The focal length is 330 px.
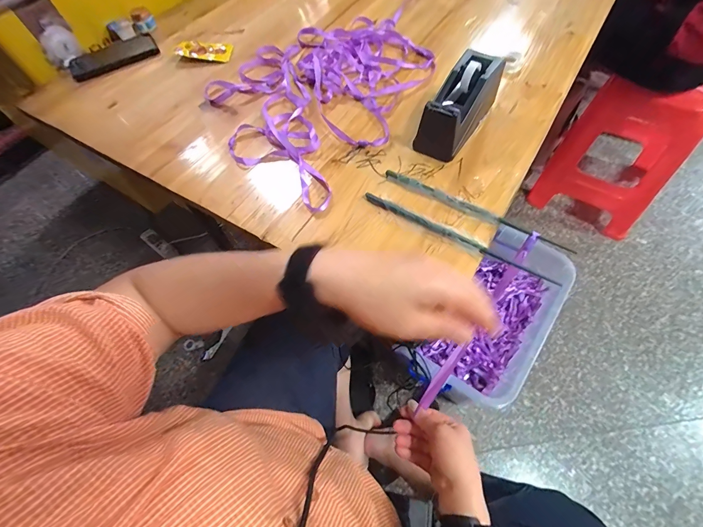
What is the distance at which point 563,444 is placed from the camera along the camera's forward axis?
0.888 metres

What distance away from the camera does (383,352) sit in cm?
105.2

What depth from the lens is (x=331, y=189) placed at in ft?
1.404

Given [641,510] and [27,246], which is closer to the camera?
[641,510]

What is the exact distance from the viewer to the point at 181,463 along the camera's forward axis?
249 millimetres

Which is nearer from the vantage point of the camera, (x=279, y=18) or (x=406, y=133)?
(x=406, y=133)

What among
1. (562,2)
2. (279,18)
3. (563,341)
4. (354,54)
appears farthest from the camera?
(563,341)

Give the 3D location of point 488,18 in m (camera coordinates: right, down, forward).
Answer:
(0.266, -0.477, 0.640)

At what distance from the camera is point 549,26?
60.0cm

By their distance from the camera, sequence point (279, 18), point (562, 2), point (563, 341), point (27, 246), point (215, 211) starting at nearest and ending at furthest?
point (215, 211) < point (562, 2) < point (279, 18) < point (563, 341) < point (27, 246)

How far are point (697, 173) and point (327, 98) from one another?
1.713 metres

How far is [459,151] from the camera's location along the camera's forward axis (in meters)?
0.454

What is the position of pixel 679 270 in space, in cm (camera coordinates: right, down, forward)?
(112.3, 2.3, 112.6)

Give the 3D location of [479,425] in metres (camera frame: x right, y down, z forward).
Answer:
(0.364, 0.459, 0.934)

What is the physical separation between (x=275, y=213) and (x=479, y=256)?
25.1cm

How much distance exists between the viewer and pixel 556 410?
3.077 feet

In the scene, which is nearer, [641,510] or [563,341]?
[641,510]

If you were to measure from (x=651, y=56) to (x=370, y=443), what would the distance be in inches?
46.04

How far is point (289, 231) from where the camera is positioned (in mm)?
406

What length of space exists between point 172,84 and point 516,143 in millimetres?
632

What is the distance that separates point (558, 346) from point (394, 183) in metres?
0.907

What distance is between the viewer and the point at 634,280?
1.112 metres

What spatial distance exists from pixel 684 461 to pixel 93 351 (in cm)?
130.8
